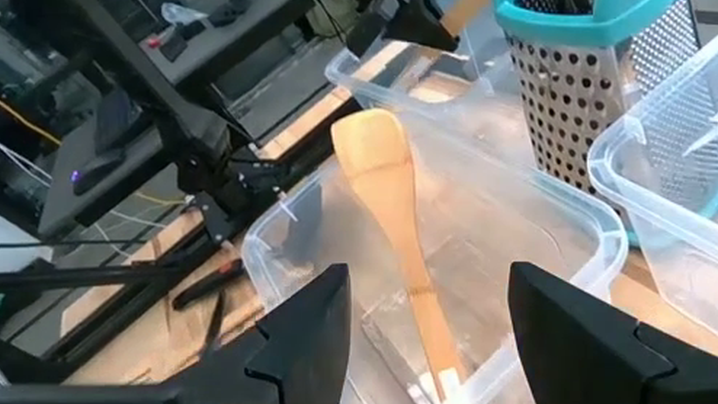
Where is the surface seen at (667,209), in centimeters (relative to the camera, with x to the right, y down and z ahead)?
(15.4, 0.4, 22.1)

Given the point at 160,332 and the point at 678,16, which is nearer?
the point at 678,16

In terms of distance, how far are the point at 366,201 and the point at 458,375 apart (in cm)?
14.7

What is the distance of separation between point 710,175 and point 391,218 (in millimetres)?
233

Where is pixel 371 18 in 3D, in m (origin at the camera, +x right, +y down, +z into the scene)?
(0.011, -0.160, 0.407)

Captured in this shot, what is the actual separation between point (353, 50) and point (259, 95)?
10.965 feet

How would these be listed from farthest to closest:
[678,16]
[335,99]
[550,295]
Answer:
1. [335,99]
2. [678,16]
3. [550,295]

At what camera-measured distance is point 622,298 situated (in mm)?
354

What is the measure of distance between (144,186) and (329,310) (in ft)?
3.457

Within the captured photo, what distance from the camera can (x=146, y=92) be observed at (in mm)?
590

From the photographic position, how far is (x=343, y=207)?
428mm

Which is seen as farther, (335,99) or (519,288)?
(335,99)

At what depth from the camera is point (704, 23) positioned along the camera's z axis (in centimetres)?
169.6

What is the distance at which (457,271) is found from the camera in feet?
1.505

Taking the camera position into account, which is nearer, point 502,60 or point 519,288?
point 519,288

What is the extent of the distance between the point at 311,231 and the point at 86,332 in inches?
19.59

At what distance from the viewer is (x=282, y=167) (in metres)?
0.751

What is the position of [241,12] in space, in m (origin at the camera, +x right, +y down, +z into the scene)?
(-0.262, -0.429, 1.077)

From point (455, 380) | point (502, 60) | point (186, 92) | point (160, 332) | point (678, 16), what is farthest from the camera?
point (186, 92)

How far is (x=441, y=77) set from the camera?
719 millimetres

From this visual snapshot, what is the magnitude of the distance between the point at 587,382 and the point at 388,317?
0.404 metres

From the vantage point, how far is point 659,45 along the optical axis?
0.266 meters

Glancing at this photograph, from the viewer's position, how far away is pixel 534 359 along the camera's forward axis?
0.089m
